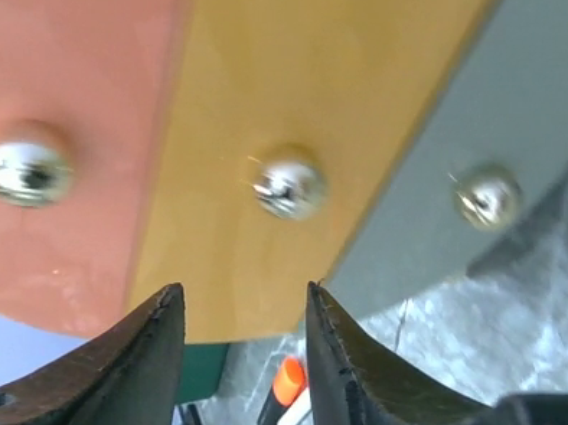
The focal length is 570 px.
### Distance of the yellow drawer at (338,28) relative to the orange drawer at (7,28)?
From the orange drawer at (7,28) to the yellow drawer at (338,28) it is 7.9 cm.

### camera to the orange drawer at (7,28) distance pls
Relative to the camera, the orange drawer at (7,28) sits at a depth of 12.6 cm.

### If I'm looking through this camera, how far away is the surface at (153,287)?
Relative to the camera, the surface at (153,287) sits at a depth of 20.2 cm.

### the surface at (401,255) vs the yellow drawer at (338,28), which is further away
Of the surface at (401,255) and the yellow drawer at (338,28), the more distant from the viewpoint is the surface at (401,255).

